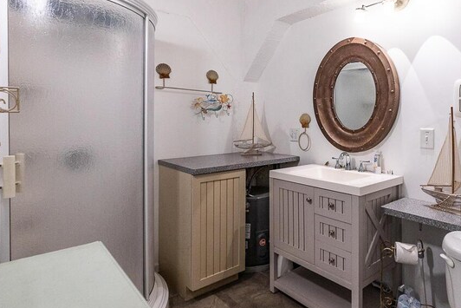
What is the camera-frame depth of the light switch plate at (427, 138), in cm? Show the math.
Edges: (427, 128), (427, 149)
True span parallel to the image plane ≈ 13.1 cm
Span in the image = 149 - 128 = 21 px
Focal length ≈ 300 px
Depth = focal length * true span / span in the image = 300 * 13.1 / 21 = 187.1 cm
